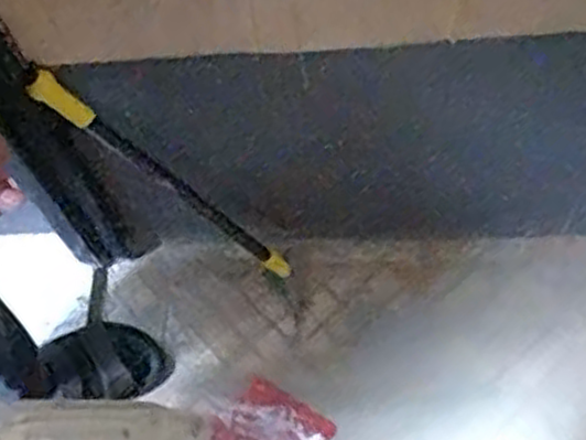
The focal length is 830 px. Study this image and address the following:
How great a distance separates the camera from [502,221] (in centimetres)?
124.7

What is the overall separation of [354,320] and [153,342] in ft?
1.001

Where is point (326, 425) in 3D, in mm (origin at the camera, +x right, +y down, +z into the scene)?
(48, 293, 1213)

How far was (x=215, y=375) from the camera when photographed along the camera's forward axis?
49.50 inches

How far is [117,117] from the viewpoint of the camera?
0.970m

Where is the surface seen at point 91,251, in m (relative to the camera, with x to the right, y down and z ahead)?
(-0.303, 0.047, 1.258)

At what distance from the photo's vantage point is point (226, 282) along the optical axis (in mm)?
1303

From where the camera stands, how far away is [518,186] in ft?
3.947

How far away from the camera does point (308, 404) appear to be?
4.036 feet

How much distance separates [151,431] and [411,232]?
756mm

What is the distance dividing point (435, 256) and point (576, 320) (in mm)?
232

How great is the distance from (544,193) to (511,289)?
0.186 meters

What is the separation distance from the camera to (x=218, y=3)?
0.787 m

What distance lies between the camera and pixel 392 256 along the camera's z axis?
1.314 metres

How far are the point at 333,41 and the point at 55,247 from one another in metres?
0.617

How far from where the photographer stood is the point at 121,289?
1295 mm

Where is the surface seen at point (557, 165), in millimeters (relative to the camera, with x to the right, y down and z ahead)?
(366, -75, 1149)
